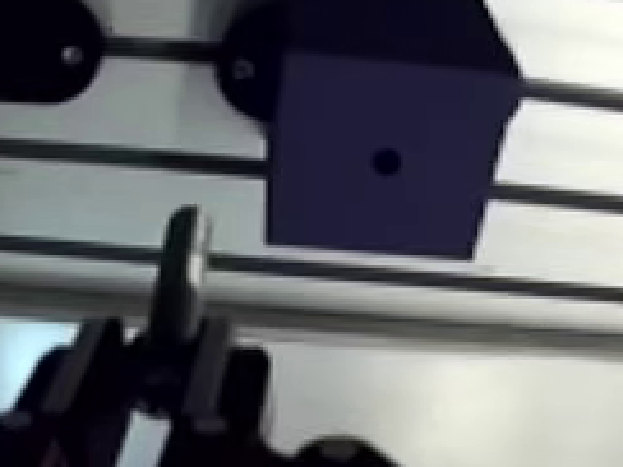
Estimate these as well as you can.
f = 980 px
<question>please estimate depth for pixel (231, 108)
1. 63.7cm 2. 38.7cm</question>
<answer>2</answer>
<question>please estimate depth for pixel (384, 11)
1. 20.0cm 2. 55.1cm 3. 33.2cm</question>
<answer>3</answer>
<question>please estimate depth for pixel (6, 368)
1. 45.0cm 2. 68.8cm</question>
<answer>1</answer>
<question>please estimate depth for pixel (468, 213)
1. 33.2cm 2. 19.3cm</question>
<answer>1</answer>
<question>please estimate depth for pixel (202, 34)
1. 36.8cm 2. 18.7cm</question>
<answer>1</answer>
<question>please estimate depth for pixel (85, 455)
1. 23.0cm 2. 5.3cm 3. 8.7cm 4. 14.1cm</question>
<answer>4</answer>
